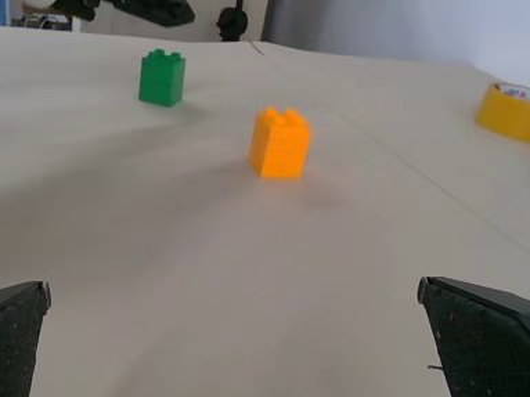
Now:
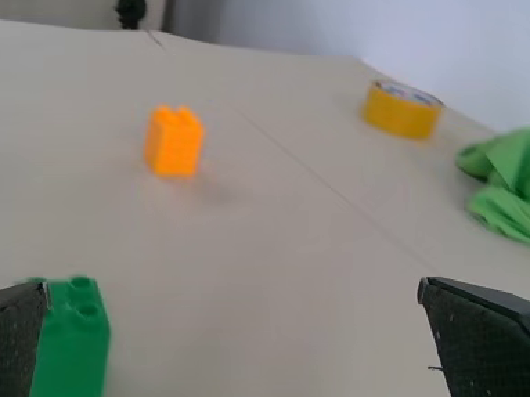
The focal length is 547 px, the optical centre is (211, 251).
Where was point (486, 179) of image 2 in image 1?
out of view
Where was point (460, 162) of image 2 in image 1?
out of view
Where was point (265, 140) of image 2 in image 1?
[373, 145]
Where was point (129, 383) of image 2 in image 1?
[239, 384]
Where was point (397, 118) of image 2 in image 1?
[519, 121]
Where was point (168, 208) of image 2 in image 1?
[275, 210]
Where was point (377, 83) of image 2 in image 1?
[495, 86]
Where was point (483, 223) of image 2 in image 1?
out of view
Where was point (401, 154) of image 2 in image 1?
[525, 159]
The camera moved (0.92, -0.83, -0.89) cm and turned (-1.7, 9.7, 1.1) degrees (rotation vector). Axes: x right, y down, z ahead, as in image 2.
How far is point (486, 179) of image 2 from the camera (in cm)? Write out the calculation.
Same point in image 1: out of view, so can't triangulate
Estimated depth: about 56.0 cm
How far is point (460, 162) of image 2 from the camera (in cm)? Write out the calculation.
Same point in image 1: out of view, so can't triangulate
Estimated depth: about 58.4 cm
